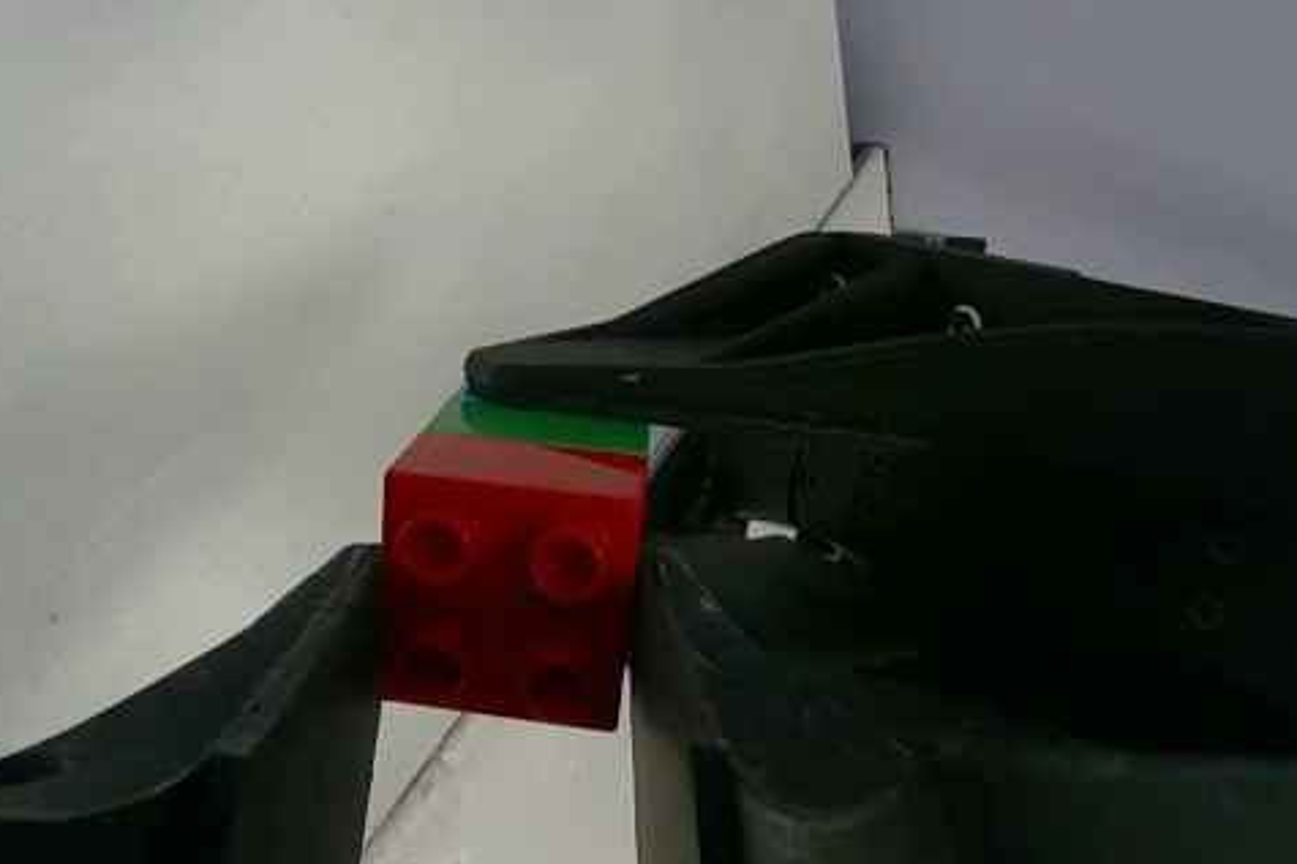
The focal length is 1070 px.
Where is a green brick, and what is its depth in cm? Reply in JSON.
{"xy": [472, 418], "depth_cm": 15.5}
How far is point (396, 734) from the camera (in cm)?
45.6
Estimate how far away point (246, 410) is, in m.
0.355
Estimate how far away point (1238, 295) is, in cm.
70.8
